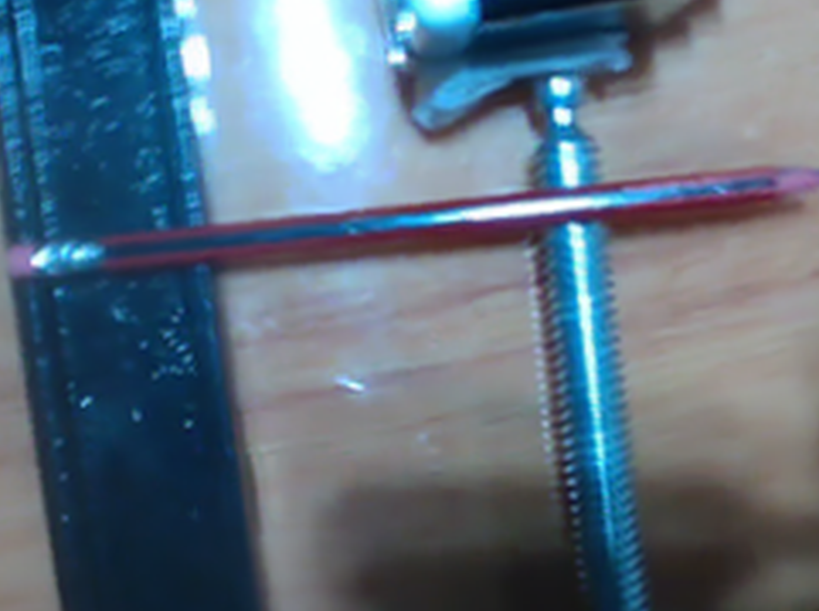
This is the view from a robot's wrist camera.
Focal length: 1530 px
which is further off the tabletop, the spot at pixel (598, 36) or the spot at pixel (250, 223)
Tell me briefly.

The one that's higher is the spot at pixel (598, 36).

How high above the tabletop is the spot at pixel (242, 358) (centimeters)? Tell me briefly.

Relative to the tabletop, the height of the spot at pixel (242, 358) is 0.0 cm.

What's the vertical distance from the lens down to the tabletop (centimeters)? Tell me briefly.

The camera is 35.7 cm above the tabletop.

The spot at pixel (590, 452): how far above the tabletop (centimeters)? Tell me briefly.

Relative to the tabletop, the height of the spot at pixel (590, 452) is 1.9 cm.

